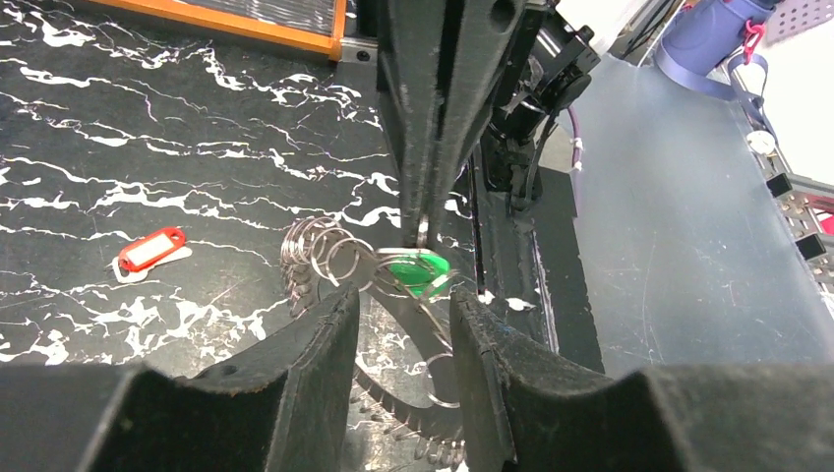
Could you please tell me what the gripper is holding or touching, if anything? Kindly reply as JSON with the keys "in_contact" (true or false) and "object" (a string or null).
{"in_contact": true, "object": "a curved strip lined with metal rings, with a bright green piece among them"}
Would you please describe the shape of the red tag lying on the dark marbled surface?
It is a flat, elongated tag with rounded edges and a loop at one end.
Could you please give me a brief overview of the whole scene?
The view looks over a dark, white-veined marbled surface, with black gripper fingers reaching in from the bottom edge and another dark, tapered tool coming down from the top. A red tag lies on the left, and an orange-edged object sits at the top left. On the right there is a plain grey area, with a purple container near the top corner and some metal equipment at the edge.
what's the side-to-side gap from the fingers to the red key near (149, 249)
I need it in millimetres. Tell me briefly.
198 millimetres left, roughly.
